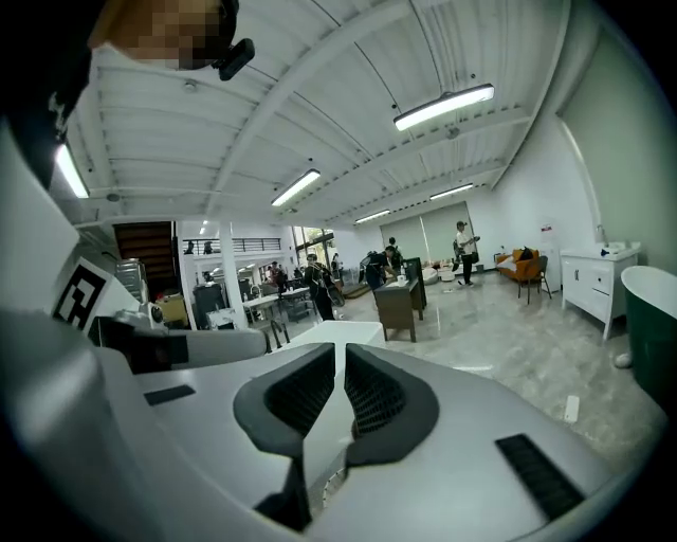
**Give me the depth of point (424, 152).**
around 236.8 centimetres

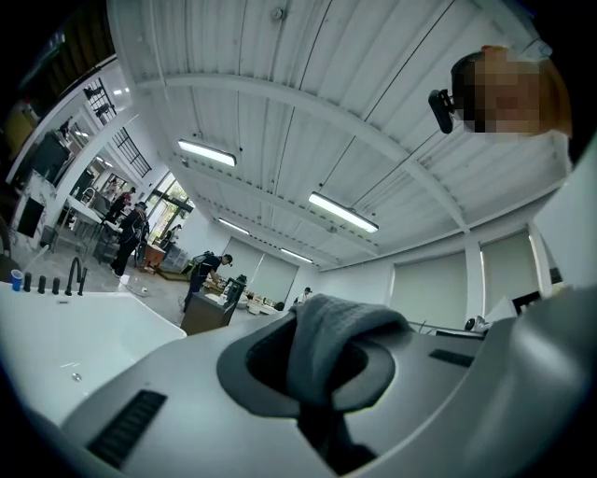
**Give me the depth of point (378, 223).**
around 242.4 centimetres

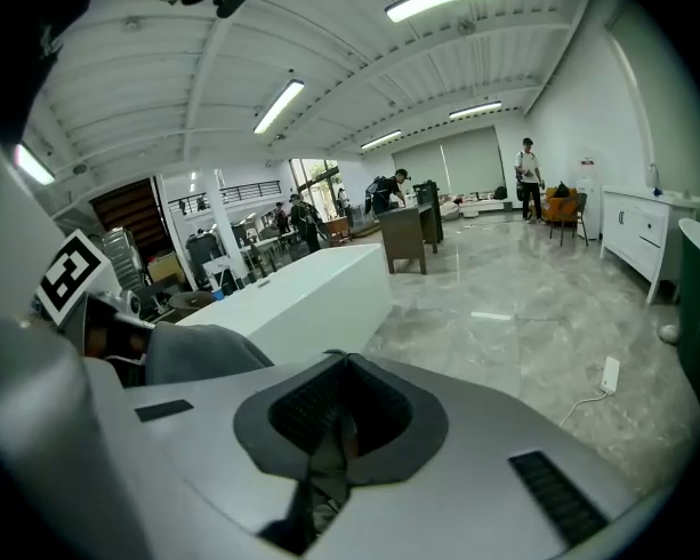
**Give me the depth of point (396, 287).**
around 180.2 centimetres

